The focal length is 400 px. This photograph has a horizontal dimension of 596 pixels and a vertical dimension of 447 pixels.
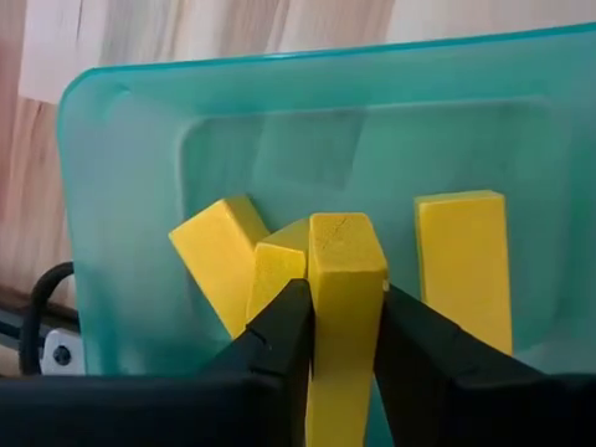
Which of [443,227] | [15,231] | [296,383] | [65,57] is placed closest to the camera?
[296,383]

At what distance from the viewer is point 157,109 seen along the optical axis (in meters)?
0.190

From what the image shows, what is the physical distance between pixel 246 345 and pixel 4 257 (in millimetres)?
219

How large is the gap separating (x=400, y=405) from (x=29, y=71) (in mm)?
229

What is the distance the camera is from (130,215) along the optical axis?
7.70 inches

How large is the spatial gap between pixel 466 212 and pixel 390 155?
47 mm

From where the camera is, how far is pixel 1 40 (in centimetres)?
20.1

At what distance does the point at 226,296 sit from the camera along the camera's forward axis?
165 mm

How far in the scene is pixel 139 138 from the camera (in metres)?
0.193

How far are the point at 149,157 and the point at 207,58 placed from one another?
0.177ft

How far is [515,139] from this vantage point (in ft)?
0.542

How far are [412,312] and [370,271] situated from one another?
0.012 meters

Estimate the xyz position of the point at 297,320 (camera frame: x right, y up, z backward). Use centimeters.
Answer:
(0.0, -1.9, -7.7)

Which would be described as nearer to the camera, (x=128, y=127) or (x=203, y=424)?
(x=203, y=424)

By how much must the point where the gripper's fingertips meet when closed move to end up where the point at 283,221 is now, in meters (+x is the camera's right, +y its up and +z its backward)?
(-0.016, 0.021, -0.079)

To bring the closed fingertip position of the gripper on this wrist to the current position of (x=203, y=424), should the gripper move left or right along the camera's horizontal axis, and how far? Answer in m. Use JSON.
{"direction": "left", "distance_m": 0.018}

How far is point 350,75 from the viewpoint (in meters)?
0.170

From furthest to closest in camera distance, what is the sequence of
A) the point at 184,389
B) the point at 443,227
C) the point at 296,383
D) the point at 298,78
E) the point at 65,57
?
1. the point at 65,57
2. the point at 298,78
3. the point at 443,227
4. the point at 296,383
5. the point at 184,389

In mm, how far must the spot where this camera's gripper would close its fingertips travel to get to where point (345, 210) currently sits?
79

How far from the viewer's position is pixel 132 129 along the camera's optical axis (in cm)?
19.3

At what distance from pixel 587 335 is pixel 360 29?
16.3 cm

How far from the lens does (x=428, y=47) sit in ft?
0.539

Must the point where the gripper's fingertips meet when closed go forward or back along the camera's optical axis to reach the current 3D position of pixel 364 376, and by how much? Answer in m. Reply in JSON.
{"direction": "back", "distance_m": 0.019}

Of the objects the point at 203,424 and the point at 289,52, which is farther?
the point at 289,52

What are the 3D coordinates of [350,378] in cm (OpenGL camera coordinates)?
(1.2, -3.5, -9.1)

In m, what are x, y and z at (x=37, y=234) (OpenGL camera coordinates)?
(-0.141, -0.006, -0.215)

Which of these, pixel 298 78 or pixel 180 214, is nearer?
pixel 298 78
